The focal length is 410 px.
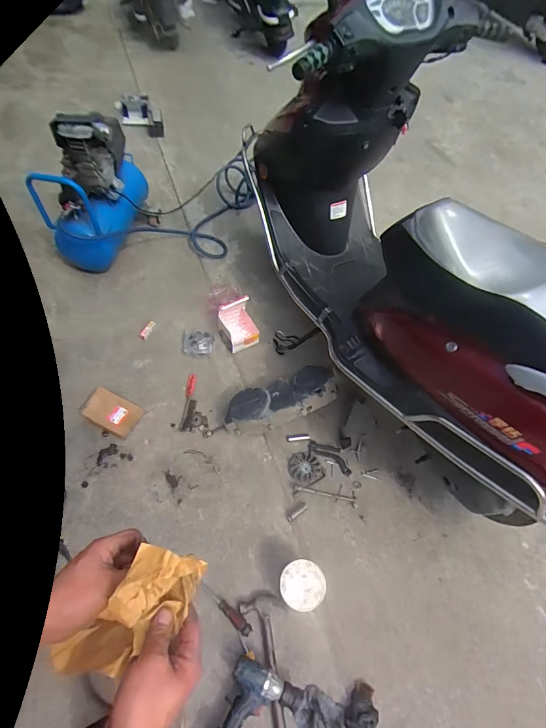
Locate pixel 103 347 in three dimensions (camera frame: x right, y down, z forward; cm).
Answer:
(-61.4, -6.1, 147.5)

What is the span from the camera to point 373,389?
40.87 inches

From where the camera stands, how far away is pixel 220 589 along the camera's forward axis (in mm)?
1102

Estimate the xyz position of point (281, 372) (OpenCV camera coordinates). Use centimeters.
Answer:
(3.1, 3.2, 146.0)

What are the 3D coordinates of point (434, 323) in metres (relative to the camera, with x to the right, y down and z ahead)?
(0.379, -0.096, 0.949)

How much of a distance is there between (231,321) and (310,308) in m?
0.32

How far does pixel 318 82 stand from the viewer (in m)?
0.95

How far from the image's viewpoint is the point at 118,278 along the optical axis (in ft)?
5.41

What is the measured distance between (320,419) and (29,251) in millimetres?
1309

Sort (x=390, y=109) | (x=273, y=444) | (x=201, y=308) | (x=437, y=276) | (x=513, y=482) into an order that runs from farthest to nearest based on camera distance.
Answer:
(x=201, y=308), (x=273, y=444), (x=390, y=109), (x=437, y=276), (x=513, y=482)

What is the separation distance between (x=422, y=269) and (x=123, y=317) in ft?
3.62

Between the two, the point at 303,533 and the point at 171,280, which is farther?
the point at 171,280

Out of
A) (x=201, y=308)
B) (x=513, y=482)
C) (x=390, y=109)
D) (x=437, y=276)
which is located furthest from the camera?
(x=201, y=308)

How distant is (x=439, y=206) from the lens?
3.160ft

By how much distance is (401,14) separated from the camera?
929 millimetres

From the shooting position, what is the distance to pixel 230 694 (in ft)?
3.12

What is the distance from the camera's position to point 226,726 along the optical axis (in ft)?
3.00

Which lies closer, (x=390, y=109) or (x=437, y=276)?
(x=437, y=276)

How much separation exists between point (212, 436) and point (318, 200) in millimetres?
844

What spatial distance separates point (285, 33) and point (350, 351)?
2117mm

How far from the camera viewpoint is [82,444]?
4.170 ft

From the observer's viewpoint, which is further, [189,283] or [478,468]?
[189,283]

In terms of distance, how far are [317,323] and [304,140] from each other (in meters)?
0.51
